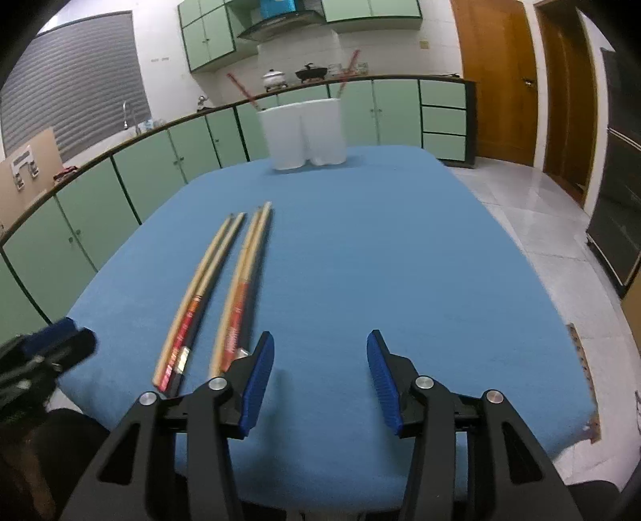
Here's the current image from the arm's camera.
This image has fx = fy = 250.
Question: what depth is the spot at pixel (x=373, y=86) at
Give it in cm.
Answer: 149.6

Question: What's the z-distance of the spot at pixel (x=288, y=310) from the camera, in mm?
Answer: 174

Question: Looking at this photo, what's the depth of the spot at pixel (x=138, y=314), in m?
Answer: 0.196

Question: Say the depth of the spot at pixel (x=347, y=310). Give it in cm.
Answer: 16.5

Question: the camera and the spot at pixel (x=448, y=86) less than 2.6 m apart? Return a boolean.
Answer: true

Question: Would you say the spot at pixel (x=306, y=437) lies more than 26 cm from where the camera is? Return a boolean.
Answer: false

